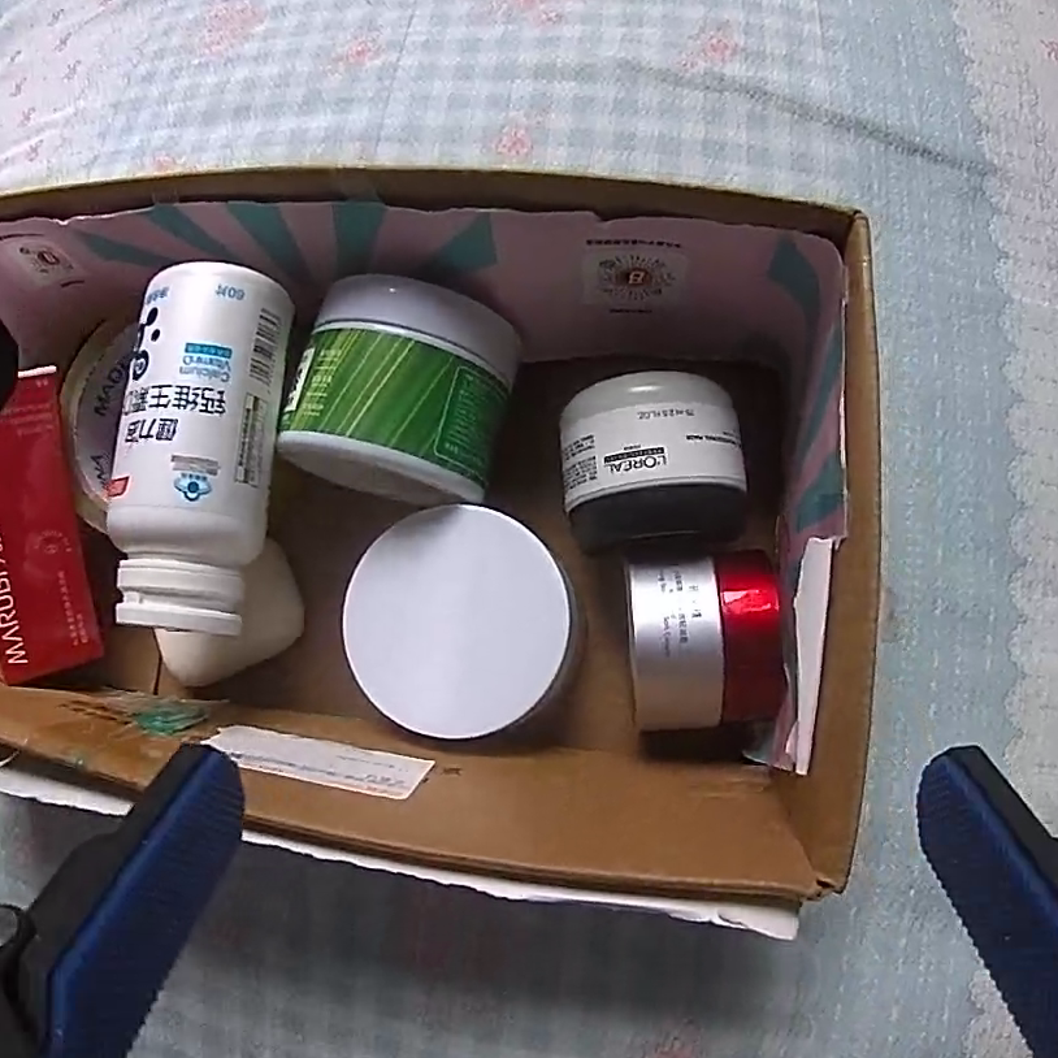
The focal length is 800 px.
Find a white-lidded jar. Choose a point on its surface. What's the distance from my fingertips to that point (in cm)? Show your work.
Where the fingertips would meet: at (581, 748), depth ~ 12.9 cm
White-lidded jar: at (459, 621), depth ~ 22.5 cm
Forward = object depth - fingertip depth = 22.5 - 12.9 = 9.6 cm
Right of the fingertips ~ -3.4 cm
Down from the fingertips ~ -1.0 cm
Distance = sqrt(forward**2 + right**2 + down**2) = sqrt(9.6**2 + (-3.4)**2 + (-1.0)**2) = 10.2 cm
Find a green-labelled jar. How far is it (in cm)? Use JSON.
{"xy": [400, 394], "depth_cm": 21.7}
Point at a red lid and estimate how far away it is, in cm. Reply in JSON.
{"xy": [753, 640], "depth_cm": 20.9}
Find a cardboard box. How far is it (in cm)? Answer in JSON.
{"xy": [576, 816], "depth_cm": 18.6}
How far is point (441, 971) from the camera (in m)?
0.24
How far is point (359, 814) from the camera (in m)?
0.17
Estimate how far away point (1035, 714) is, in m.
0.25
